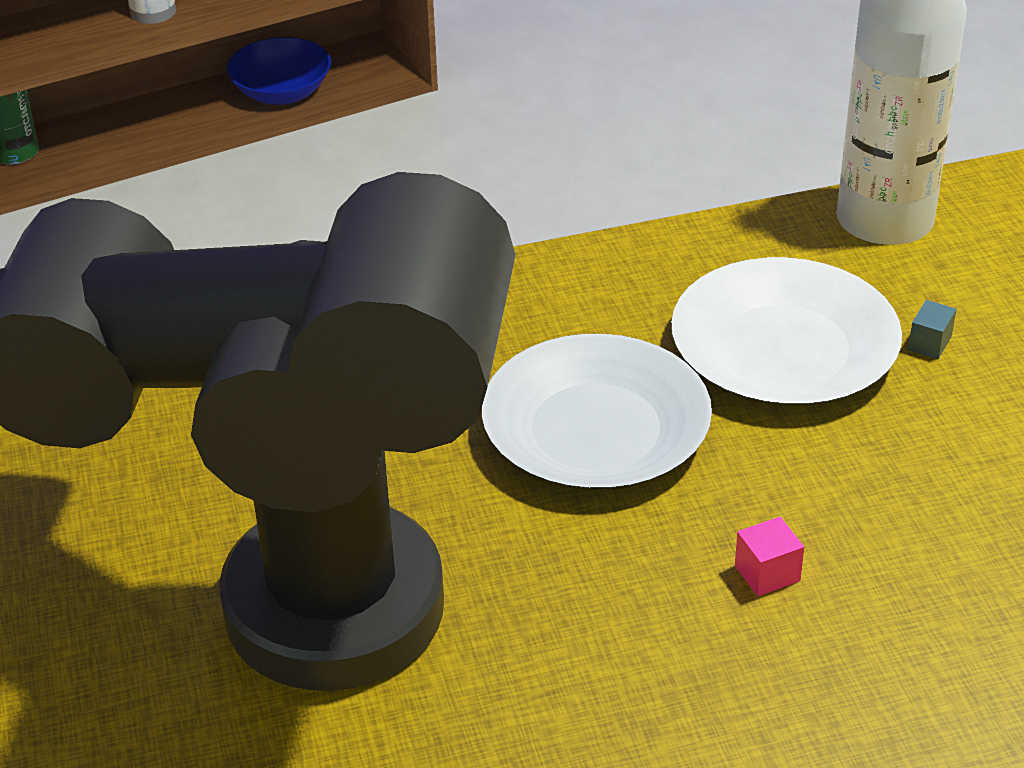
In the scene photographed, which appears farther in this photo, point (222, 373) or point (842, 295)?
point (842, 295)

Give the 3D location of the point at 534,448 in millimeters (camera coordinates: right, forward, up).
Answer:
(15, 1317, -44)

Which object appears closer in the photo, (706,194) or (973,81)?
(706,194)

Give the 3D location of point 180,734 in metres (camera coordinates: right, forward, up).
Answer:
(-0.196, 1.147, -0.207)

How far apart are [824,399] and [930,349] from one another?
0.360 ft

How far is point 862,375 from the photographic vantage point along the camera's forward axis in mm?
1354

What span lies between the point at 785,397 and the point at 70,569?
1.616 ft

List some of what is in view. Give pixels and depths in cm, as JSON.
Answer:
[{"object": "block", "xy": [932, 329], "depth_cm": 137.5}]

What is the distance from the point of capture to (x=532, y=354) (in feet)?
4.498

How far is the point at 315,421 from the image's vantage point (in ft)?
3.395

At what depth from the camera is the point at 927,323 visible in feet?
4.524

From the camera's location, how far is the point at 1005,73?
2785mm

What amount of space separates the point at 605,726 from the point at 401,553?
169 millimetres

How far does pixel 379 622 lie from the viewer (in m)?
1.164

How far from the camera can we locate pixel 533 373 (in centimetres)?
136.5

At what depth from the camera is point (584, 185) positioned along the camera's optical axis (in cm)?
259.8

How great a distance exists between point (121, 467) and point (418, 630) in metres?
0.273

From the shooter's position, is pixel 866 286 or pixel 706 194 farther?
pixel 706 194
